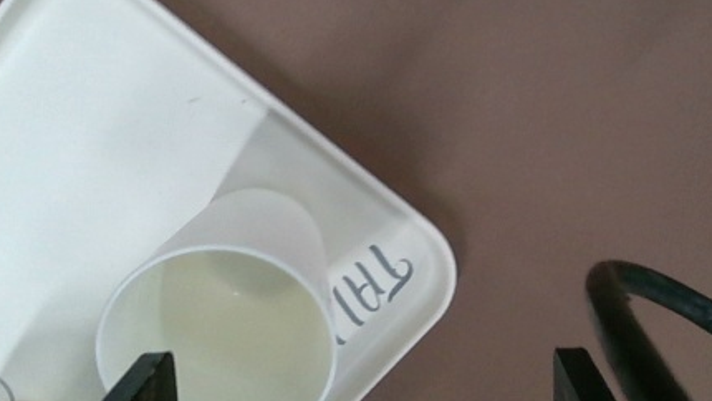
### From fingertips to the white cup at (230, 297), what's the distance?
14.3 cm

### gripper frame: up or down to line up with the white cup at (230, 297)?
down

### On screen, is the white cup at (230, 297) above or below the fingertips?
above

